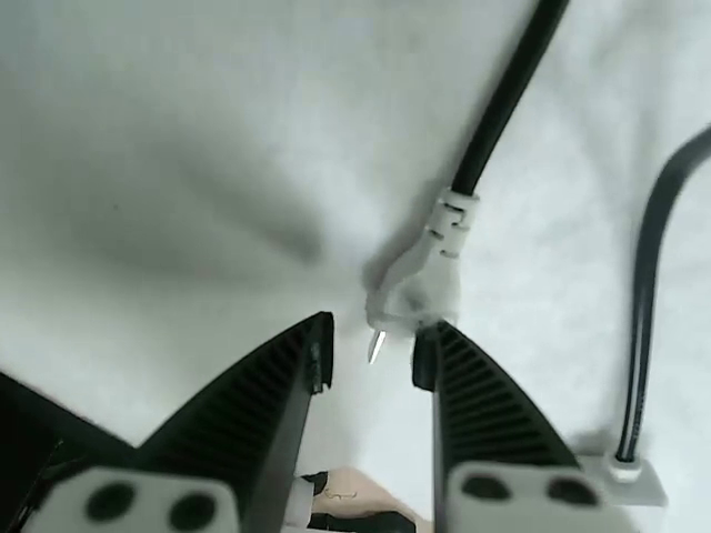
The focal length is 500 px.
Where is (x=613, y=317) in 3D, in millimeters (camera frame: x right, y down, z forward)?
(66, 13, 134)

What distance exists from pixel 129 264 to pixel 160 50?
0.185 ft

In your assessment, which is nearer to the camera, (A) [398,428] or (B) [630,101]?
(B) [630,101]

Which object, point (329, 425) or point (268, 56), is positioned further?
point (329, 425)

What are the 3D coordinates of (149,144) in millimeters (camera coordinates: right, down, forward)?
(-48, -27, 110)

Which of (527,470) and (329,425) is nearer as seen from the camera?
(527,470)

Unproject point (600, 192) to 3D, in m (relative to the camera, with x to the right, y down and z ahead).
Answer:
(0.052, -0.017, 0.112)

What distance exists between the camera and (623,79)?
98 mm

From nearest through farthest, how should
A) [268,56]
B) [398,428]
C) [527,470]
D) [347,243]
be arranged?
1. [527,470]
2. [268,56]
3. [347,243]
4. [398,428]

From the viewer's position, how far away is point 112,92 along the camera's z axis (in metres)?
0.104

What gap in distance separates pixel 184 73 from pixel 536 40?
6.8 cm

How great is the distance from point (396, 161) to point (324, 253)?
0.030 m

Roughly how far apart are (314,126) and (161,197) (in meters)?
0.041

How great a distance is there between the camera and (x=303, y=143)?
10.9 centimetres

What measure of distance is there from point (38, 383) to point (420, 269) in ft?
0.420

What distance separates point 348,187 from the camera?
114mm

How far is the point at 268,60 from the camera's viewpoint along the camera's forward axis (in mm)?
99

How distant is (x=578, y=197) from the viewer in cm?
11.3

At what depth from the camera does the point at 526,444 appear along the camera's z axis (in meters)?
0.085

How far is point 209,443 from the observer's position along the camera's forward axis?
0.288 ft

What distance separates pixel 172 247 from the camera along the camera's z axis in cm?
12.6

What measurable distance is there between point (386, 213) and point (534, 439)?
58 millimetres

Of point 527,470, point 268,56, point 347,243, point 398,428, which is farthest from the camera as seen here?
point 398,428
